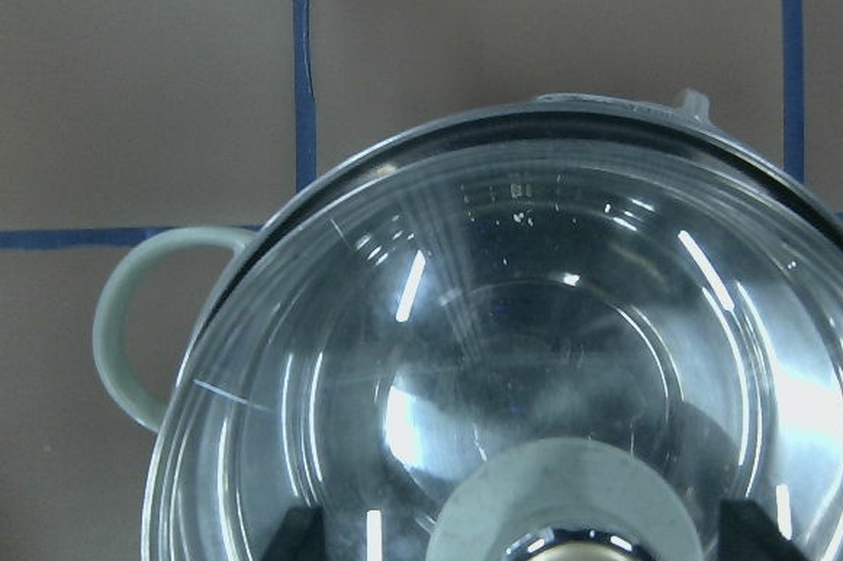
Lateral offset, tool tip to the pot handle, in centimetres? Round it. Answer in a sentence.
The lateral move that lines the hand up with the pot handle is 12 cm to the left.
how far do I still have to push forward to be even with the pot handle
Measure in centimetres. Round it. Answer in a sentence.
The gripper's remaining advance to be level with the pot handle is 6 cm.
